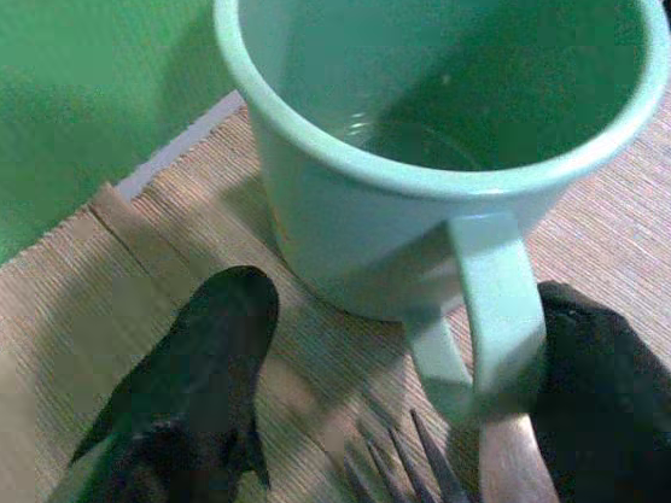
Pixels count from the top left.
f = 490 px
How far are the mint mug at pixel (439, 124) and the surface at (174, 402) from each other?
[1] 1.9 inches
[2] 4.9 inches
[3] 3.0 inches
[4] 1.2 inches
2
Now determine: the surface at (174, 402) or the surface at (637, 40), which is farther from the camera?
[1] the surface at (174, 402)
[2] the surface at (637, 40)
2
From the camera's point of view, is the surface at (310, 361) or the surface at (368, 212) farther away?
[1] the surface at (310, 361)
[2] the surface at (368, 212)
1
Calculate the distance from the surface at (513, 323) to the surface at (66, 407).
[1] 2.7 inches
[2] 4.7 inches
2
13 inches — is the surface at (66, 407) closer than that to the camera?
[1] No
[2] Yes
2
depth from camera for the mint mug at pixel (439, 124)
[1] 2.2 inches
[2] 3.6 inches
[3] 6.1 inches
[4] 1.3 inches
3
